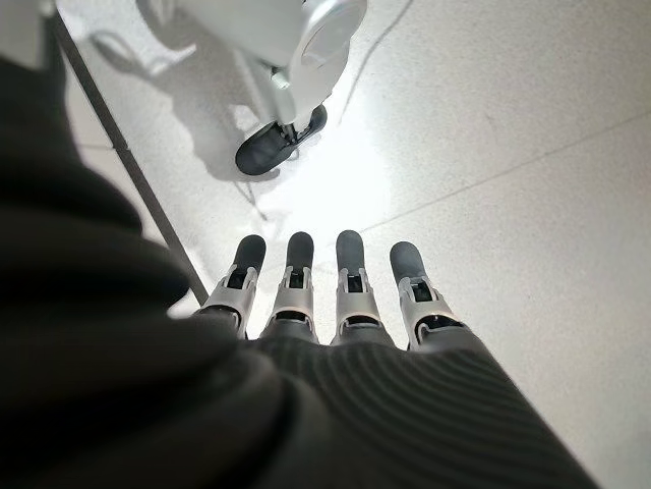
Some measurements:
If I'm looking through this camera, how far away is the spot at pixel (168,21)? 0.535 metres
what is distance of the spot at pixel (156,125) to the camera 0.555 metres
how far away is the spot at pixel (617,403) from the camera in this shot 0.645 metres
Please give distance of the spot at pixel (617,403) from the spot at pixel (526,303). 0.292 metres
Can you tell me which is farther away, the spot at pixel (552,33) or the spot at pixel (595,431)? The spot at pixel (595,431)
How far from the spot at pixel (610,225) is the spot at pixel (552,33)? 0.358 metres
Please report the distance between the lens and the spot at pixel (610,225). 0.601 metres
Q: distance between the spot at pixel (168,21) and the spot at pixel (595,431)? 1.100 metres
